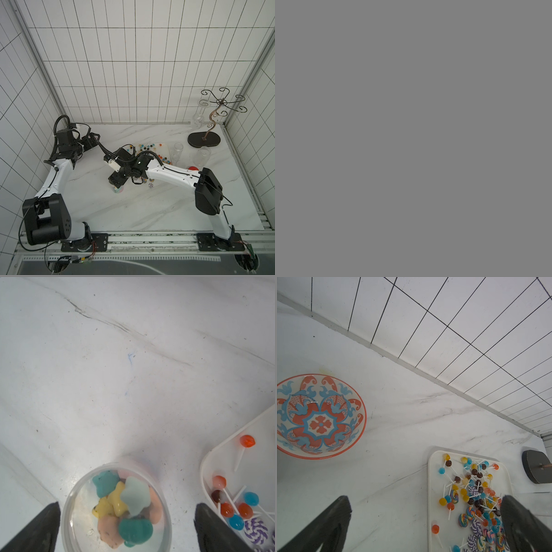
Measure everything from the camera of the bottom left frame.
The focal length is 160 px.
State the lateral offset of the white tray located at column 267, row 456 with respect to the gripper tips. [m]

right 0.167 metres

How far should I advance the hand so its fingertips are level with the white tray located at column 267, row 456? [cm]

about 9.5 centimetres

